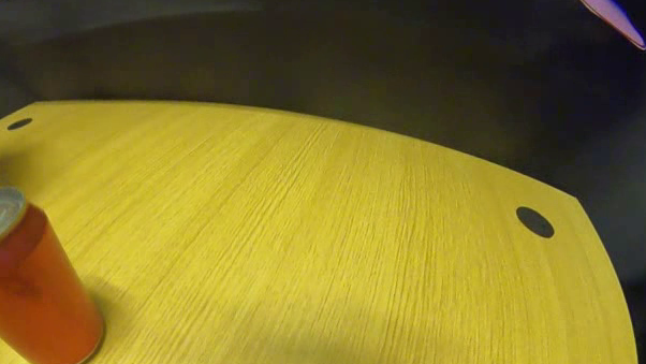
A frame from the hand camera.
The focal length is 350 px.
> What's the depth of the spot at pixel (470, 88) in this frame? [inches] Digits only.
16.5
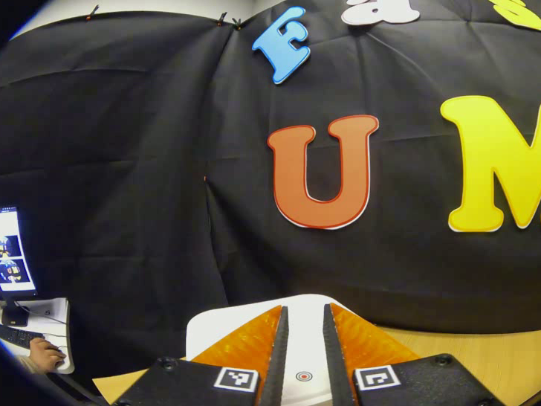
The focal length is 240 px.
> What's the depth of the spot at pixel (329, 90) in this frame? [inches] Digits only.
20.8
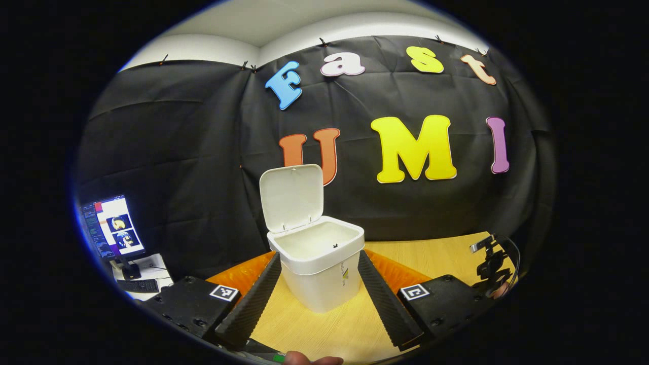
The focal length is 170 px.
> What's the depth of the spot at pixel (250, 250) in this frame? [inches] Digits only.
33.4
